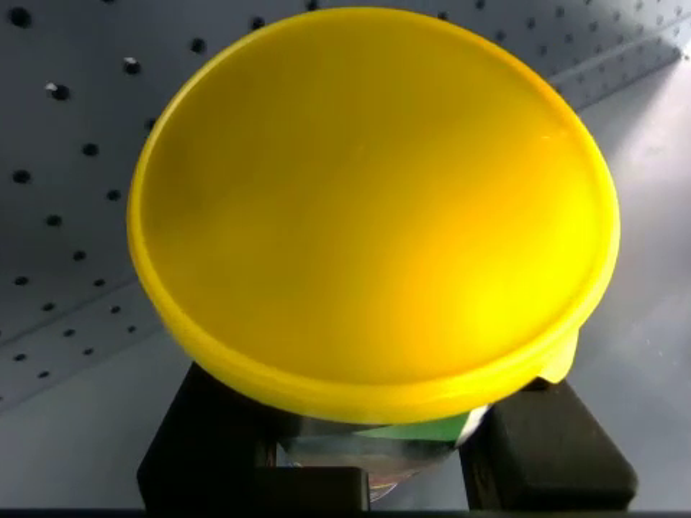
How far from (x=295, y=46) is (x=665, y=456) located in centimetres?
28.1

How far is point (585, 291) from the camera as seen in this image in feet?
0.20

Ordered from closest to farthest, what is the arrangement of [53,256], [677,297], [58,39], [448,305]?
[448,305]
[58,39]
[53,256]
[677,297]

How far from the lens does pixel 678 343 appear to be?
0.29 m

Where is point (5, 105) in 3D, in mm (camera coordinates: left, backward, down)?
(125, -167, -57)

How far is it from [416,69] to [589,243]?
0.04 metres

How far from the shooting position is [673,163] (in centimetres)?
38.3

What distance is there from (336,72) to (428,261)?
0.04 m

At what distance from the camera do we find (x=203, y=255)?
0.06 metres

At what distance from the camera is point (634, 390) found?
0.27 m

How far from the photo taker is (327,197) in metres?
0.07

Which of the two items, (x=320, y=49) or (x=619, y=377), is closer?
(x=320, y=49)

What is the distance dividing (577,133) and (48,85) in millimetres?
181

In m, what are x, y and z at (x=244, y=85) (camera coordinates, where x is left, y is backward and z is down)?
(0.016, -0.074, -0.028)

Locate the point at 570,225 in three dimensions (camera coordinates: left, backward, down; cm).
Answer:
(-3.0, -6.4, -0.4)

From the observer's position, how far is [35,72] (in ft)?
0.54

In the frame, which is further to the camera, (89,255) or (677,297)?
(677,297)

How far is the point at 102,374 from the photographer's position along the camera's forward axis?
0.27 meters

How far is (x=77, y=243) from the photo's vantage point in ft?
0.74

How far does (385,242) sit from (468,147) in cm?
2.0

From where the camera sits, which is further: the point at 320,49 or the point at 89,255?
the point at 89,255

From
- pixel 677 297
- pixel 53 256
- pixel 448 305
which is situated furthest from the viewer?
pixel 677 297
